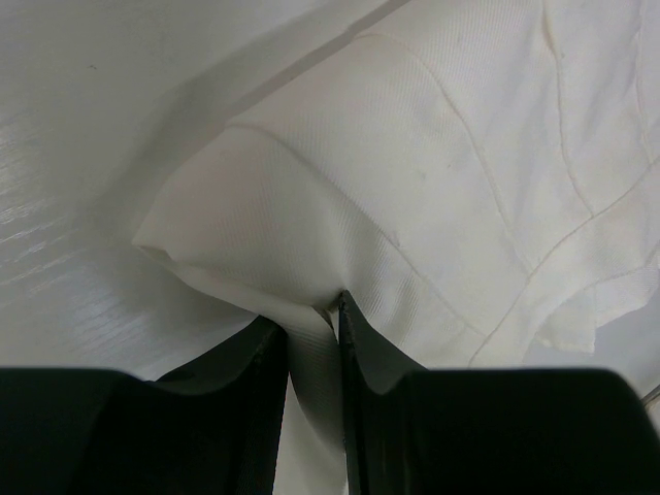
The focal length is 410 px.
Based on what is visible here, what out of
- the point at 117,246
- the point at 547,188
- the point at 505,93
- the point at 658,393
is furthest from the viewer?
the point at 658,393

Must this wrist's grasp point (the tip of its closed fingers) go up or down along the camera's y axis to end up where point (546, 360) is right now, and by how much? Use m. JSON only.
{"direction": "down", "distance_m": 0.058}

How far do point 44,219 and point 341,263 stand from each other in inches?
3.64

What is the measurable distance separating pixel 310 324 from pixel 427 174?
0.075 m

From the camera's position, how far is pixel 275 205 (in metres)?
0.130

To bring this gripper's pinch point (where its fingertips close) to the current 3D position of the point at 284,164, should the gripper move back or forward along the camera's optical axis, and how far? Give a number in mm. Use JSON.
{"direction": "back", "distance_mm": 22}

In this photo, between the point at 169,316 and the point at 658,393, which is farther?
the point at 658,393

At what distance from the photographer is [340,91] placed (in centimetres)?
12.7

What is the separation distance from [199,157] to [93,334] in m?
0.064

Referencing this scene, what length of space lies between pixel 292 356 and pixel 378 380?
0.062 metres

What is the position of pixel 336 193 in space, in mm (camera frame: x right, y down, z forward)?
(2, -20, 140)

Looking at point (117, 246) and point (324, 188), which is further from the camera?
point (324, 188)

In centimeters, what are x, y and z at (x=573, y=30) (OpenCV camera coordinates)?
(10.1, -9.2, 16.6)

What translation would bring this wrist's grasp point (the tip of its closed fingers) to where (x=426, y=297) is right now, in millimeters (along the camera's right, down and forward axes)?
(49, 4, 30)

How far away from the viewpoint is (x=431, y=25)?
134 millimetres

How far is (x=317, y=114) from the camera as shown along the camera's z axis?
0.412ft

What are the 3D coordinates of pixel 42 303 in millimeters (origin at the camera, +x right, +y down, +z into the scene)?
(-81, 15, 113)

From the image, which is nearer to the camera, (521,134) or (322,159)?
(322,159)

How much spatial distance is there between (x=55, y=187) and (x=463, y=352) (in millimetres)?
191

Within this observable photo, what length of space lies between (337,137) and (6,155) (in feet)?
0.290

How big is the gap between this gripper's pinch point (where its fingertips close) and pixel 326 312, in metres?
0.008

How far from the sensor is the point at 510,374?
1.33 inches

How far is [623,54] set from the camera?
7.35 inches

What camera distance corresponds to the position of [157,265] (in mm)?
123

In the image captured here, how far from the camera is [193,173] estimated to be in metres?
0.118

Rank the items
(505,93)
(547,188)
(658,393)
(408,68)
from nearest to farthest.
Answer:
(408,68) → (505,93) → (547,188) → (658,393)

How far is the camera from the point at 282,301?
0.130 meters
